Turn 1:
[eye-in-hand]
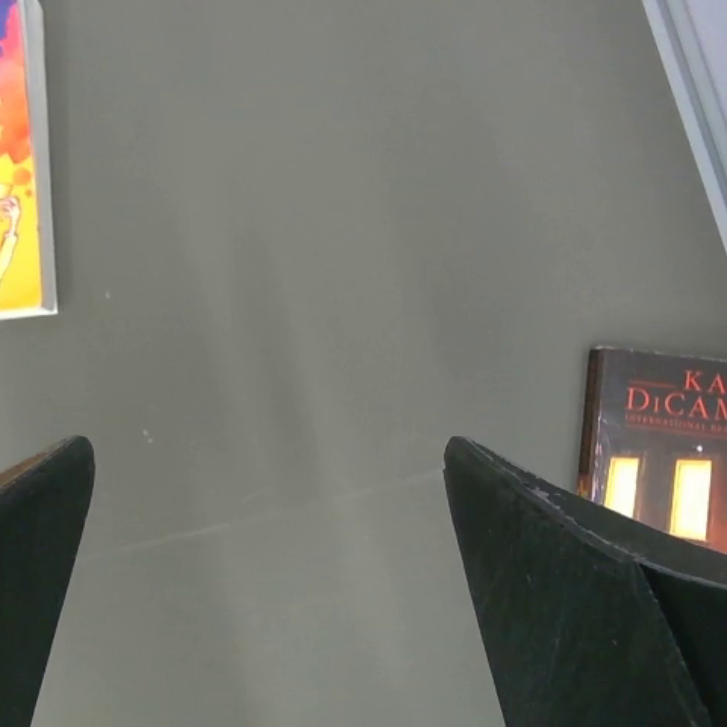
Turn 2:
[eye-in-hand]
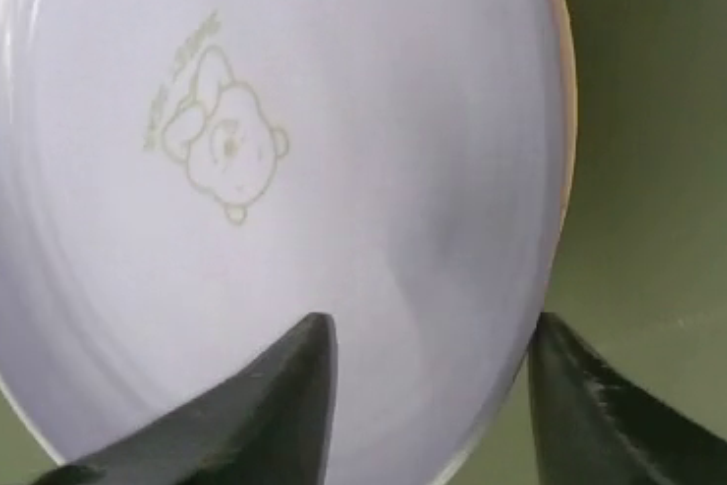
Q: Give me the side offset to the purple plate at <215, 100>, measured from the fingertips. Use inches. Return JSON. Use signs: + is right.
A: {"right_in": -2.1}
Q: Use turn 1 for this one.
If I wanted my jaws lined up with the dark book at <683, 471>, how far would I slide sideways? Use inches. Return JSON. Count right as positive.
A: {"right_in": 8.4}
